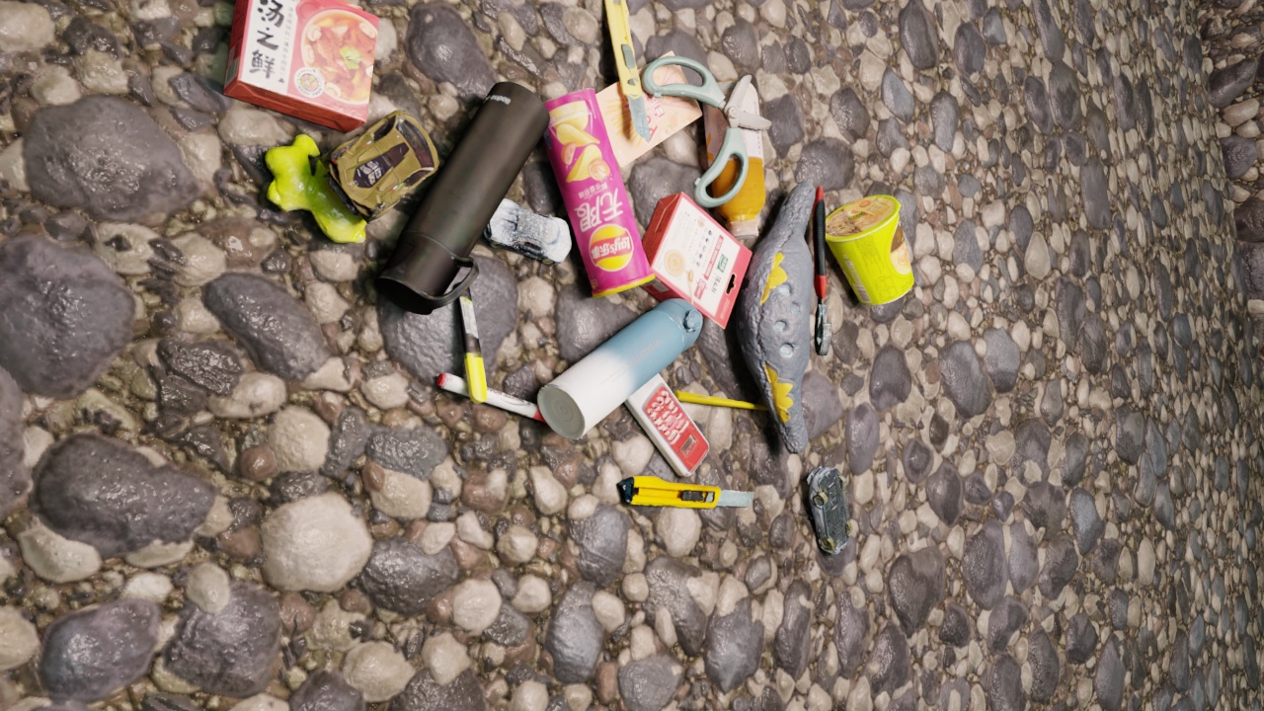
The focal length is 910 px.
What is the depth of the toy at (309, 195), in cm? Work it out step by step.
Edges: (295, 136), (363, 242)
Physical size parallel to the image plane ~ 11.1 cm
Size in pixels = sqrt((363 - 295)**2 + (242 - 136)**2) = 126 px
Depth = focal length * physical size / size in pixels = 910 * 11.1 / 126 = 80.2 cm
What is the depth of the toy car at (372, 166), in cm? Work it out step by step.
Edges: (337, 194), (427, 133)
Physical size parallel to the image plane ~ 9.8 cm
Size in pixels = sqrt((427 - 337)**2 + (194 - 133)**2) = 109 px
Depth = focal length * physical size / size in pixels = 910 * 9.8 / 109 = 81.8 cm
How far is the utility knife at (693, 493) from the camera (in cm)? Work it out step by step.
Edges: (617, 489), (753, 496)
Physical size parallel to the image plane ~ 15.9 cm
Size in pixels = sqrt((753 - 617)**2 + (496 - 489)**2) = 136 px
Depth = focal length * physical size / size in pixels = 910 * 15.9 / 136 = 106.4 cm
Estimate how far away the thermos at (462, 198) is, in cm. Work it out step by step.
Edges: (524, 88), (409, 311)
Physical size parallel to the image plane ~ 24.1 cm
Size in pixels = sqrt((524 - 409)**2 + (311 - 88)**2) = 251 px
Depth = focal length * physical size / size in pixels = 910 * 24.1 / 251 = 87.4 cm
